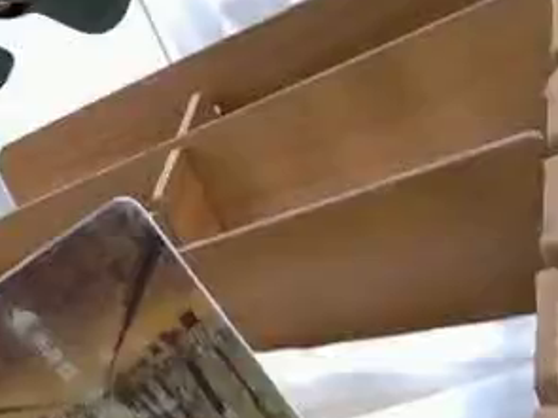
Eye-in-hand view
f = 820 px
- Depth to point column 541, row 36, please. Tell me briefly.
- From the lens, point column 541, row 36 is about 20.2 centimetres away.
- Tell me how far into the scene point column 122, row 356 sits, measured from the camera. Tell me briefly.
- Point column 122, row 356 appears at a camera distance of 12.4 centimetres.
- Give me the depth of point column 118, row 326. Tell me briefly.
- The depth of point column 118, row 326 is 12.2 centimetres.
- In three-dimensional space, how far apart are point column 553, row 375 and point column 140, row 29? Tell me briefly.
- A string stretched from point column 553, row 375 to point column 140, row 29 would measure 49.3 centimetres.
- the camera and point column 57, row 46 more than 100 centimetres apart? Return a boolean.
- false
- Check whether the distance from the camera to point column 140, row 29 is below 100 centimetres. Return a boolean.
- true
